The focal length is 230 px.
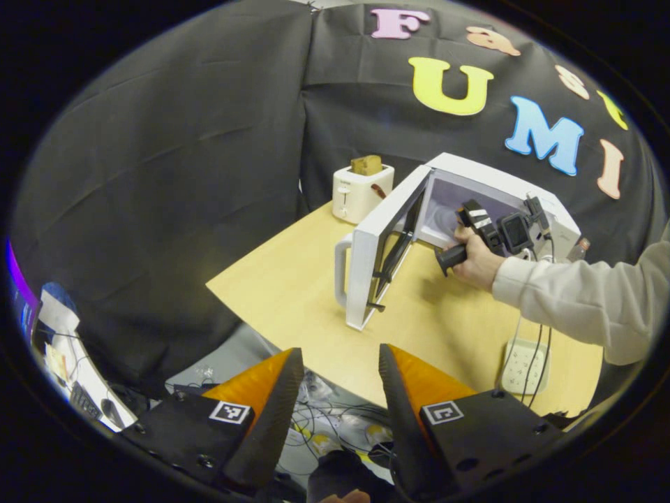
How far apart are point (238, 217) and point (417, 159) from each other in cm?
83.4

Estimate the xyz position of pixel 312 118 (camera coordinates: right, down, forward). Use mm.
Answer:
(-112, -711, 871)

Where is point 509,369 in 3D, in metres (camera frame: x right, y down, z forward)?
(0.372, 0.286, 0.298)

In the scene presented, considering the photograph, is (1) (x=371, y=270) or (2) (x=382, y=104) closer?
(1) (x=371, y=270)

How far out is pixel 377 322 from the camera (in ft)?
1.43

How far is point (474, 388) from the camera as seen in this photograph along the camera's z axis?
28.8 cm

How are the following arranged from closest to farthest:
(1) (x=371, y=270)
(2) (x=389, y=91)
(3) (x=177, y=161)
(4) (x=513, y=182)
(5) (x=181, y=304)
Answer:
(1) (x=371, y=270), (4) (x=513, y=182), (3) (x=177, y=161), (2) (x=389, y=91), (5) (x=181, y=304)

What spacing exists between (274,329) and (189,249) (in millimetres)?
596

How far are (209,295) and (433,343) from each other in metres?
0.95

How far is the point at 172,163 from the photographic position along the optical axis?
54.0 centimetres

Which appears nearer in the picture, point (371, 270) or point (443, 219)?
point (371, 270)

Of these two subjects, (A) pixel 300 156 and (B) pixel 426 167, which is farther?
(A) pixel 300 156

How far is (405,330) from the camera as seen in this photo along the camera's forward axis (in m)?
0.42

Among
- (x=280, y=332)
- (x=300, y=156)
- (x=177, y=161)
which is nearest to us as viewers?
(x=280, y=332)

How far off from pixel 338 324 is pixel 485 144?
0.97 metres

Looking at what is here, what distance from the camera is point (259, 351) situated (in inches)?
43.22

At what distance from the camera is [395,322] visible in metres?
0.43

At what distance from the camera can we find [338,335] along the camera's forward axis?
411 mm

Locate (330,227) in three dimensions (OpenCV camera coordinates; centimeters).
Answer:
(-1.5, -8.7, 70.1)

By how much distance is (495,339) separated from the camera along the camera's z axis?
37.1 centimetres

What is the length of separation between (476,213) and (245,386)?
438 millimetres

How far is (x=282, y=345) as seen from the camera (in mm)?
388

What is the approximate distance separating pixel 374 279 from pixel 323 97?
958mm
